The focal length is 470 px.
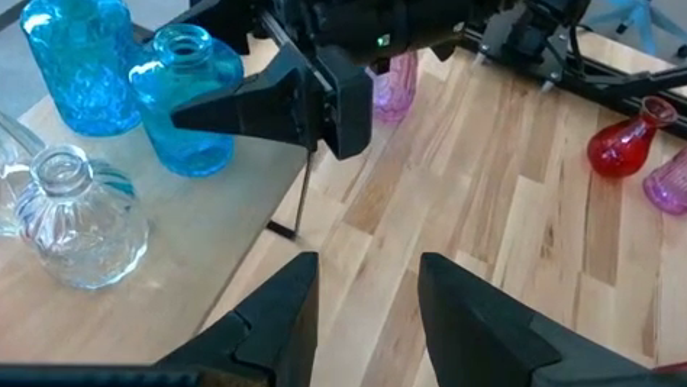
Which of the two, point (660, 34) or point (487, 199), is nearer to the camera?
point (487, 199)

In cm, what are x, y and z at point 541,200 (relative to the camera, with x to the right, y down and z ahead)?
(24.0, 0.9, 57.5)

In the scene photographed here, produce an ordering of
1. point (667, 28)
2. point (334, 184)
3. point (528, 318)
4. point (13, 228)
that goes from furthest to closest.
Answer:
point (667, 28)
point (334, 184)
point (13, 228)
point (528, 318)

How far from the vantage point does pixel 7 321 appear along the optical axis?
0.256 metres

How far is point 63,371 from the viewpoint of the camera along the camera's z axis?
0.035 metres

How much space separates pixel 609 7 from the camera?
242.2 cm

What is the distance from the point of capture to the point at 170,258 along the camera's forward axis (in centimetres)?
29.5

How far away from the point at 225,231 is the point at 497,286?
31.1 cm

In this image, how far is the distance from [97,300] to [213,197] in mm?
97

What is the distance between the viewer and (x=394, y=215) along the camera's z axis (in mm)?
524

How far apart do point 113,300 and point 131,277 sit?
0.017m

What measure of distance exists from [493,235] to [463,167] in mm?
96

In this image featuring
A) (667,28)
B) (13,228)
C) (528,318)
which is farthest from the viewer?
(667,28)

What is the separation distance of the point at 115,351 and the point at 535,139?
22.12 inches

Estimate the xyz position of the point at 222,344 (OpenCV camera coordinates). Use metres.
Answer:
(-0.016, 0.020, 0.063)

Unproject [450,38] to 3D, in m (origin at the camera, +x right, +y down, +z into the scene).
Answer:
(0.074, -0.108, 0.327)

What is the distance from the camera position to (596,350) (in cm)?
6.4

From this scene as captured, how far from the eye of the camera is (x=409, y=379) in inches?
16.72

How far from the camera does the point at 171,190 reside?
322 mm

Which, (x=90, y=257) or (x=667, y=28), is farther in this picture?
(x=667, y=28)

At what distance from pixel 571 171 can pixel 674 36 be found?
243.6 cm

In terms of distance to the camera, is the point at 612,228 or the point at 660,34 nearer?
the point at 612,228

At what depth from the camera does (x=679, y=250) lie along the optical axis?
56.8 centimetres
